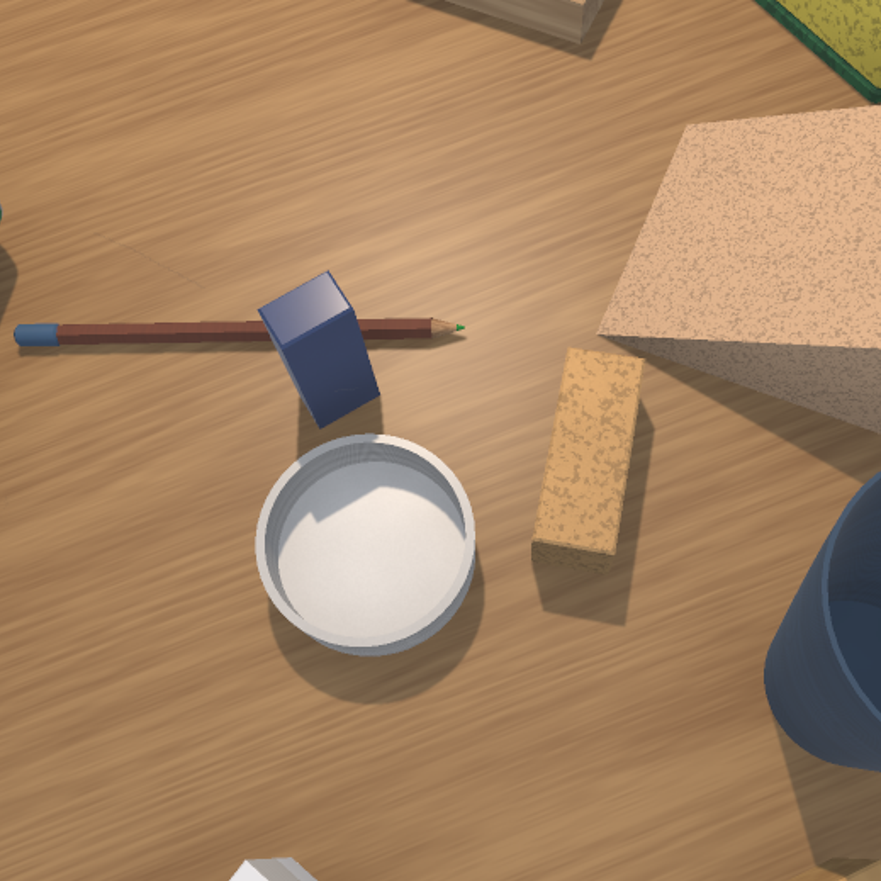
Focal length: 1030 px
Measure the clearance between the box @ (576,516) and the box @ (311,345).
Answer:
0.054 m.
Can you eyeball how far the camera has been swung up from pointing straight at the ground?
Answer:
22°.
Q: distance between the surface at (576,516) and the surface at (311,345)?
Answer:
0.083 m.
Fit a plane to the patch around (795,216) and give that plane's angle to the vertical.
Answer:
59°.
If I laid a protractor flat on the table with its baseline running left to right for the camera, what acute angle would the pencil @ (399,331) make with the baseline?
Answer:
1°.
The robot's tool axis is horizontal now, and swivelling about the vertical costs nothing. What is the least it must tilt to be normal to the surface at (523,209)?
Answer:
90°.
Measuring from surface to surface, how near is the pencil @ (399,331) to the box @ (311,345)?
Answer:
0.006 m.
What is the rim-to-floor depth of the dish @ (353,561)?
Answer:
0.014 m.
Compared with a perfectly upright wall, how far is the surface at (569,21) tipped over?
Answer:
0°.
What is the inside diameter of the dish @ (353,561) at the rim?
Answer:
0.056 m.
